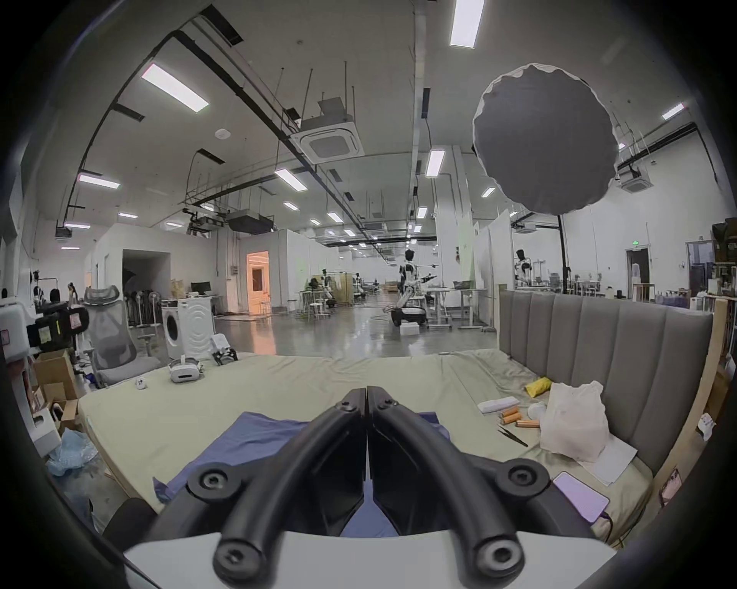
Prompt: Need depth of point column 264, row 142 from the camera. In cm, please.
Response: Close to 485.9 centimeters.

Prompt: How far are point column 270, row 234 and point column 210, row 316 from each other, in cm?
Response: Close to 540.4 centimeters.

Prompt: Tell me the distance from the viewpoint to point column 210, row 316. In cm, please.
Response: It's 254.9 centimeters away.

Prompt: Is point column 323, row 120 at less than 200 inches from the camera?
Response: Yes

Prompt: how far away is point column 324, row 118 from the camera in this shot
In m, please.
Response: It's about 2.684 meters away.

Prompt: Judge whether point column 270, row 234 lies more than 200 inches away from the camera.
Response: Yes

